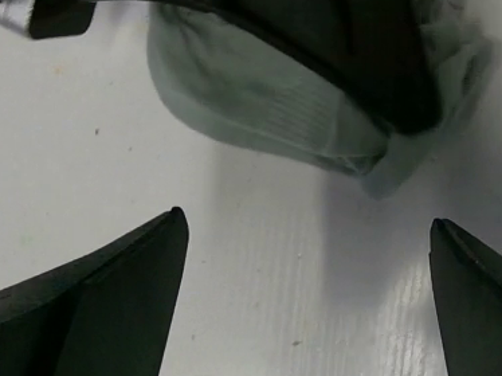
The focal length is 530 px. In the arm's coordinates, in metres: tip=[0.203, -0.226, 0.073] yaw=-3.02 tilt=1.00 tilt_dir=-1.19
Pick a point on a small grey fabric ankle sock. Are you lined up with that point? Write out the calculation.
Small grey fabric ankle sock: at (236, 89)
Where the gripper would land if it went straight down: (374, 221)
Offset right in the image ≈ -0.056 m
Offset up in the image ≈ 0.054 m
Image right, in the arm's axes = (cos(yaw), sin(yaw)) = (cos(-3.02), sin(-3.02)) = (-0.993, -0.121)
Image up, in the arm's axes = (-sin(yaw), cos(yaw)) = (0.121, -0.993)
Move = offset right × image right + offset up × image up = -0.056 × (-0.993, -0.121) + 0.054 × (0.121, -0.993) = (0.062, -0.047) m
New position = tip + move = (0.203, -0.226) + (0.062, -0.047) = (0.265, -0.273) m
Length of the move = √(0.062² + (-0.047)²) = 0.078 m
Lined up (within 0.02 m)? 0.078 ≥ 0.02, so no
